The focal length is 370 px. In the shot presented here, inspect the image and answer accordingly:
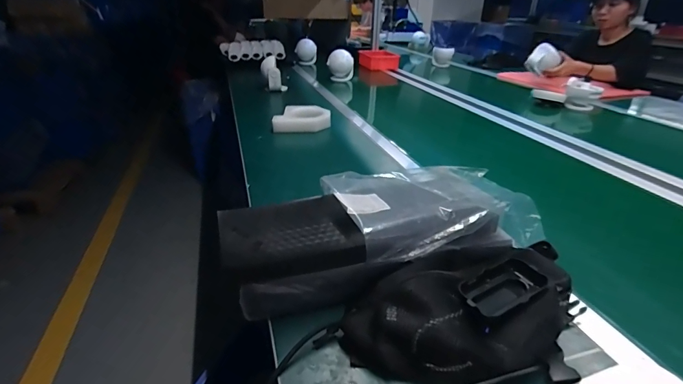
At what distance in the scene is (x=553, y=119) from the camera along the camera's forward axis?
4.428 ft

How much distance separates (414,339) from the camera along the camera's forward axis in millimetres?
372

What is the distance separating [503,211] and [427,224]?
11.8cm

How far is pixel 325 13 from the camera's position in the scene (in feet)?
7.28

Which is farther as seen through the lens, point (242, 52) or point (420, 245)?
point (242, 52)

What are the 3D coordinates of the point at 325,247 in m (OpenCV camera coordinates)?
(-0.020, 0.065, 0.438)

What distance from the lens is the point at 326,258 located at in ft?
1.44

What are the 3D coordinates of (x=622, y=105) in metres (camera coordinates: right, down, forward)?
(1.235, -0.382, 1.626)

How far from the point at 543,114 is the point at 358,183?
1.11m

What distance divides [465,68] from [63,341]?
2.17 metres

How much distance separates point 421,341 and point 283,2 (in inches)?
86.20

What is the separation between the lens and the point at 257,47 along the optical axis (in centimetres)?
197.8

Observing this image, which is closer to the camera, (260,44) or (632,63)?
(632,63)

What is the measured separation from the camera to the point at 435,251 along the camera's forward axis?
1.547 ft

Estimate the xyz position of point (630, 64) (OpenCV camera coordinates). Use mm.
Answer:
(1230, -543, 1573)

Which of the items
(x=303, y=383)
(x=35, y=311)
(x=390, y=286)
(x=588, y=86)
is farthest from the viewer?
(x=35, y=311)

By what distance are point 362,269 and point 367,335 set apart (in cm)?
8.4

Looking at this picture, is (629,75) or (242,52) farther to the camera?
(242,52)

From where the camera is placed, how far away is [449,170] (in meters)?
0.59

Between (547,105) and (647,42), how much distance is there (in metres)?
0.66

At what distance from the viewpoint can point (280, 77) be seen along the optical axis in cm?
140.6

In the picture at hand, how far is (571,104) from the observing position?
131.3 centimetres

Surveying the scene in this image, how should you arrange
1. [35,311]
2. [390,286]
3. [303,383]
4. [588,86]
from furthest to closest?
1. [35,311]
2. [588,86]
3. [390,286]
4. [303,383]
